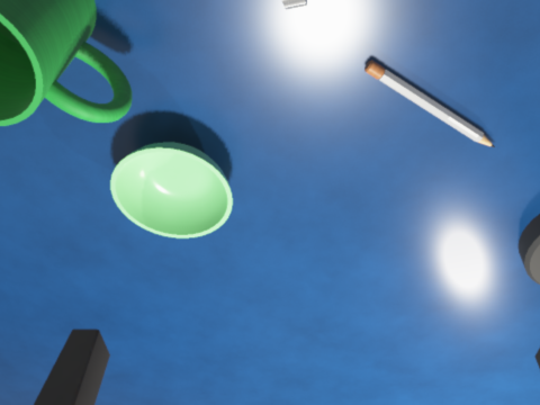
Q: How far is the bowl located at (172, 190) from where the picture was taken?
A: Approximately 37.4 centimetres.
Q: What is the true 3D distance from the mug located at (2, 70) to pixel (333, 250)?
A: About 25.9 centimetres apart.
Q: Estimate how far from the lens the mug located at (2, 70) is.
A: Roughly 28.5 centimetres from the viewpoint.
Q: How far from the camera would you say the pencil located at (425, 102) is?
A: Close to 30.6 centimetres.
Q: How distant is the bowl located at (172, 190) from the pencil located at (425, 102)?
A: Looks like 18.6 centimetres.
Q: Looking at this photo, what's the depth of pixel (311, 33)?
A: Looks like 28.9 centimetres.
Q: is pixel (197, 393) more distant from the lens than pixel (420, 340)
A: yep
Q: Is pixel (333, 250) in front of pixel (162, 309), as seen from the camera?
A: yep
